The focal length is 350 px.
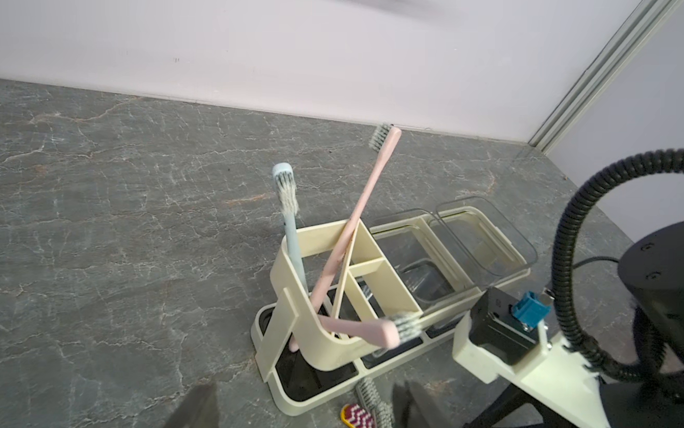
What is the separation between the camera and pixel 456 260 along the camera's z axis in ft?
0.994

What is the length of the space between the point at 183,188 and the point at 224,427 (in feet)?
0.763

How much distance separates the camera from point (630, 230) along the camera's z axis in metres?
0.718

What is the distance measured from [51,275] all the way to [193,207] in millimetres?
138

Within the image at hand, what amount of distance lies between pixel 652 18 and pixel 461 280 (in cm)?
70.4

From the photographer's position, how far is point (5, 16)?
368 millimetres

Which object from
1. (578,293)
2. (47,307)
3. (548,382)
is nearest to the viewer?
(548,382)

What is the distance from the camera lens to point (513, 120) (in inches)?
31.42

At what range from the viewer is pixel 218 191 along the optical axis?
0.389 m

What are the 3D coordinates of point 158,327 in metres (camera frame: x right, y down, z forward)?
(-0.150, 0.086, 0.269)

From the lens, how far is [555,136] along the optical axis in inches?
32.82

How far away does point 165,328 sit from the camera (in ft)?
0.888

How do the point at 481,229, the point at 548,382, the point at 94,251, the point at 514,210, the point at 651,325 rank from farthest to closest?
1. the point at 514,210
2. the point at 481,229
3. the point at 94,251
4. the point at 548,382
5. the point at 651,325

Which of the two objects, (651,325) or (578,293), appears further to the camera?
(578,293)

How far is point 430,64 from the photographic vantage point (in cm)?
62.7

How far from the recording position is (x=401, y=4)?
540mm

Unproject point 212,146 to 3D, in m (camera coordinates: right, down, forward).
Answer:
(-0.171, -0.083, 0.436)

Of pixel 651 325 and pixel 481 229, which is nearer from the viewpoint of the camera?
pixel 651 325

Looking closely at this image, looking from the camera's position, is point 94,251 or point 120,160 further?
point 120,160

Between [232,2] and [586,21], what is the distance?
2.055 ft

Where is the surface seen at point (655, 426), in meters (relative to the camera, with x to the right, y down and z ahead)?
(0.155, 0.100, 0.199)

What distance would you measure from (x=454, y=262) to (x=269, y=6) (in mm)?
401

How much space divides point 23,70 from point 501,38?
740mm
